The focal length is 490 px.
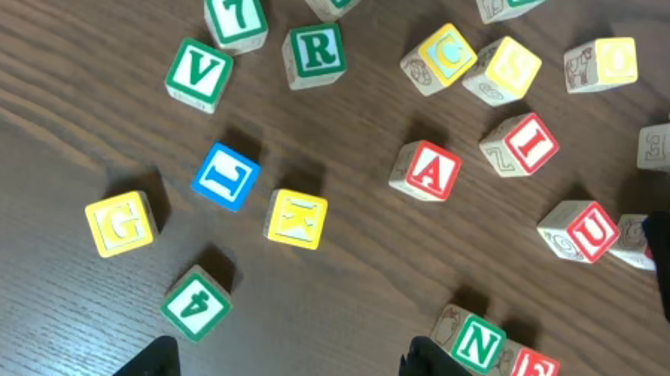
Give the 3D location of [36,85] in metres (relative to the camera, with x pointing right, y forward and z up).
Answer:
(-0.177, 0.270, 0.061)

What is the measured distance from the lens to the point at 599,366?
1.187 ft

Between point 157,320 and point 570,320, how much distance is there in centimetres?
28.4

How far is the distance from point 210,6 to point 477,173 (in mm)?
204

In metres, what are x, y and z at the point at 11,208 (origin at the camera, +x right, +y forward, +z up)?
(-0.191, 0.265, -0.012)

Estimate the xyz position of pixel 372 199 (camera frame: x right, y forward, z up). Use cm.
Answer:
(2.4, 32.2, -0.8)

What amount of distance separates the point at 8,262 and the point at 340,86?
0.753ft

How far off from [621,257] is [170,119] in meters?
0.327

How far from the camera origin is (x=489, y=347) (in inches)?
12.08

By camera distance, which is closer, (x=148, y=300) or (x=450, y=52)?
(x=148, y=300)

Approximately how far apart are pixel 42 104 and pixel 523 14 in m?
0.323

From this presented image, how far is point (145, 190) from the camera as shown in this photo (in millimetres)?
285

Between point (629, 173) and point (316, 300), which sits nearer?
point (316, 300)

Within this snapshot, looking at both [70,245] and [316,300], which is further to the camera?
[316,300]

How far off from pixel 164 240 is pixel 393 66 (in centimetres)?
18.6

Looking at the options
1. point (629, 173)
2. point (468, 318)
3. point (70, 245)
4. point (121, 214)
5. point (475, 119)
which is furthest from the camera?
point (629, 173)

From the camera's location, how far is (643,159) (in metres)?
0.368

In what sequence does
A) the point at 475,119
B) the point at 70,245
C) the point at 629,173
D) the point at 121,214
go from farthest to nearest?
the point at 629,173
the point at 475,119
the point at 70,245
the point at 121,214

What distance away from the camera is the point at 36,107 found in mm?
270

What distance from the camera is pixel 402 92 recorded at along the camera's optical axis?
329 mm

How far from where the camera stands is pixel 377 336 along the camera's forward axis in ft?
1.052

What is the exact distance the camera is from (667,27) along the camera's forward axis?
38.2 centimetres

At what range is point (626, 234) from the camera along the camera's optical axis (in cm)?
35.7
